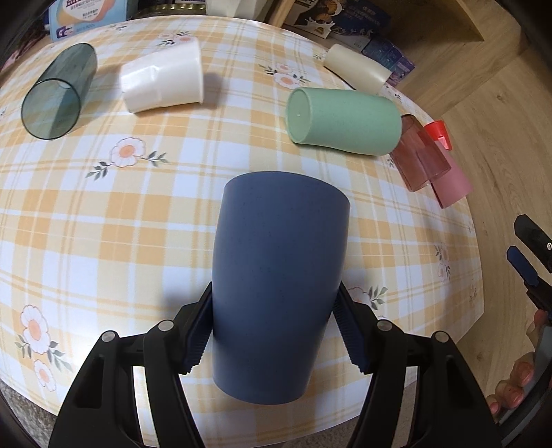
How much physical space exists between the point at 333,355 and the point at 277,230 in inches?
4.94

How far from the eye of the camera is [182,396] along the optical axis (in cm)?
4.3

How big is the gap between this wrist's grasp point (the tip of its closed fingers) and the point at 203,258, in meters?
0.05

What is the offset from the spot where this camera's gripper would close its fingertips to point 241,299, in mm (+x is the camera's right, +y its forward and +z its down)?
(-13, -51, -7)

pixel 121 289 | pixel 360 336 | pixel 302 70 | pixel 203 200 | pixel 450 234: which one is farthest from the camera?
pixel 450 234

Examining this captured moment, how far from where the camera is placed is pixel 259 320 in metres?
0.08

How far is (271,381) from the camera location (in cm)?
7.5

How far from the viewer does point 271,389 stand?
75 mm

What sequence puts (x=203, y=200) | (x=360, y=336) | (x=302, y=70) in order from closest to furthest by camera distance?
(x=360, y=336) < (x=203, y=200) < (x=302, y=70)

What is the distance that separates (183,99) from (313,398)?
10.18 inches

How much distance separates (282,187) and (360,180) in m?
0.16

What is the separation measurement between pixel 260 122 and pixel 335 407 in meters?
0.27

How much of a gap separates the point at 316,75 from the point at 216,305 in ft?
1.08

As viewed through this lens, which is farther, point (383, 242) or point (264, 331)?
point (383, 242)

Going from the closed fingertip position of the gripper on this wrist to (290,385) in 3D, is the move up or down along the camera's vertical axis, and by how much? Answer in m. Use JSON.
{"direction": "down", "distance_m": 0.037}

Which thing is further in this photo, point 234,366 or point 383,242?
point 383,242

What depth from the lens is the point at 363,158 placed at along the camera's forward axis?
0.22m

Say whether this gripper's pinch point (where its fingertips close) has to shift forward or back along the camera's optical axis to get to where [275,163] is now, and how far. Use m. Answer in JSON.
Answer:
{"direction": "forward", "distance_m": 0.043}

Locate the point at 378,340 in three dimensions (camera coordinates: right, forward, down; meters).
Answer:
(0.040, 0.066, 0.043)

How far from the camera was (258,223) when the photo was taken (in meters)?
0.08

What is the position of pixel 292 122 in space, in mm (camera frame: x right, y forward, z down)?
(16, 179, -98)

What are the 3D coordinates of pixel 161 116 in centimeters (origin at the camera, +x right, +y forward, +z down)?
(-9.9, 14.8, -9.8)

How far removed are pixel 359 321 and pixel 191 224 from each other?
0.11 metres

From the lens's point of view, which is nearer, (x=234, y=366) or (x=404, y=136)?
(x=234, y=366)

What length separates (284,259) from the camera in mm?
78

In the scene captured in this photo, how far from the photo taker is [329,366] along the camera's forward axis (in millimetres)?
137

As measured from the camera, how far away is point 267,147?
17.6 cm
